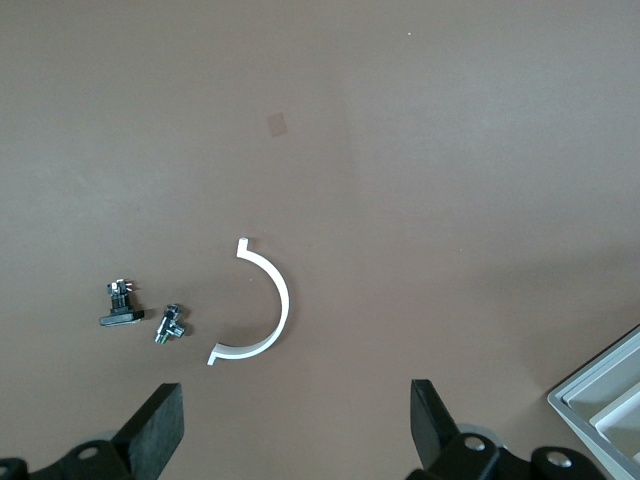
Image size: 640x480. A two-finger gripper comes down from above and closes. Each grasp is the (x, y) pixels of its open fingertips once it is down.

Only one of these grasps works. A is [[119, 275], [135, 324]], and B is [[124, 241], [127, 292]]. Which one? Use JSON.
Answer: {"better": "A", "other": "finger_hits_object"}

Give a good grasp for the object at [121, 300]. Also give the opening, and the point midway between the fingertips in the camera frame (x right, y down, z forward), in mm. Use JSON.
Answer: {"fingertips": [[124, 326], [125, 274]], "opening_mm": 80, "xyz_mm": [-295, 84, 574]}

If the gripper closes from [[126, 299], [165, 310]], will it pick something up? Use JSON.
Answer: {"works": false, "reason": "misses"}

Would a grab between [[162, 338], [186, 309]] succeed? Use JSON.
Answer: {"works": false, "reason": "slips"}

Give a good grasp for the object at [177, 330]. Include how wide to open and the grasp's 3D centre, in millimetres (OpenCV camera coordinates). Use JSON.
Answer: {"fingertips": [[154, 319], [193, 328]], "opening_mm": 60, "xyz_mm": [-223, 119, 578]}

